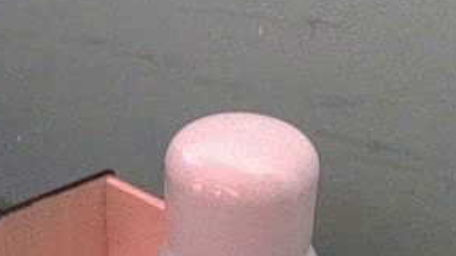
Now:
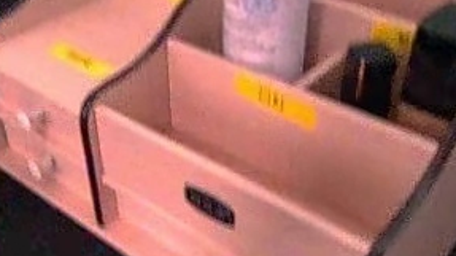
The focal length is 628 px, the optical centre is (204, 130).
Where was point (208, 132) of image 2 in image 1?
out of view
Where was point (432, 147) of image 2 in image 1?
out of view
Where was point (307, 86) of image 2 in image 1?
out of view
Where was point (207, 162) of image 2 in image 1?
out of view
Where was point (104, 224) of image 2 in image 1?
out of view
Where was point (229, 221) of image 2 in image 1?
out of view
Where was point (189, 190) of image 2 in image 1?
out of view
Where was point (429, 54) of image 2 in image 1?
out of view
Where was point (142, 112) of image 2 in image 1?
out of view
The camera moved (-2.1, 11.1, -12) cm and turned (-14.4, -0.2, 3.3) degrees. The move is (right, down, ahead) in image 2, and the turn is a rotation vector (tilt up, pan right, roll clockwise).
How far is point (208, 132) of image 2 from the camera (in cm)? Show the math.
Same point in image 1: out of view, so can't triangulate
Depth by eye ≈ 36.2 cm
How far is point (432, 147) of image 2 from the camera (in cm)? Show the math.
Same point in image 1: out of view, so can't triangulate
Depth by eye ≈ 26.9 cm
